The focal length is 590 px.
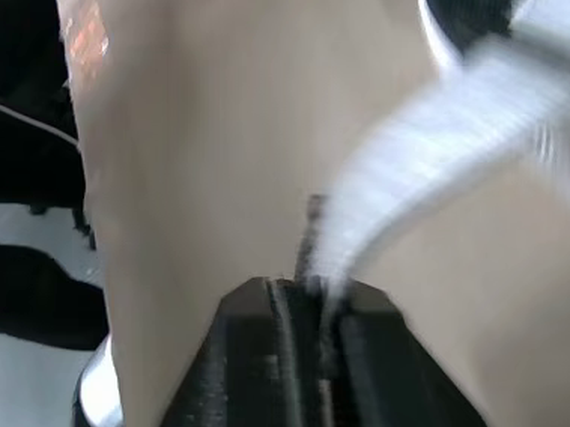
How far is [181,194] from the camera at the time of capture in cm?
20.0

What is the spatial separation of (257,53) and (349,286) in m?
0.141

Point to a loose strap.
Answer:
[450,122]

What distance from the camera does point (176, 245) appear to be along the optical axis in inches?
7.56

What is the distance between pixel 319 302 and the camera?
0.078m

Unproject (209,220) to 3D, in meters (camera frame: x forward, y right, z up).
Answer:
(0.187, -0.024, -0.002)

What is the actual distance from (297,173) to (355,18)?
52 mm

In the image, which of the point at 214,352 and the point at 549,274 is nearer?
the point at 214,352

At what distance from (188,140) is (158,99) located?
31mm

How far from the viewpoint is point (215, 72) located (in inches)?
8.42

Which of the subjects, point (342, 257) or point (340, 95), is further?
point (340, 95)

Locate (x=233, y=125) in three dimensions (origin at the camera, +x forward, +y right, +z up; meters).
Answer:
(0.198, -0.018, 0.029)

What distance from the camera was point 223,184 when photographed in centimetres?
19.0

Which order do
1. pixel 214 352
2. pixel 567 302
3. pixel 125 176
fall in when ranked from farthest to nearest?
pixel 125 176
pixel 567 302
pixel 214 352

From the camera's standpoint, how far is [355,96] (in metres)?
0.172

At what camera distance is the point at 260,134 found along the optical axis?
18.9cm

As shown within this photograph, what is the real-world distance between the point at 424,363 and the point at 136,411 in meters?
0.130

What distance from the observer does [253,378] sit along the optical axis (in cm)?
6.5
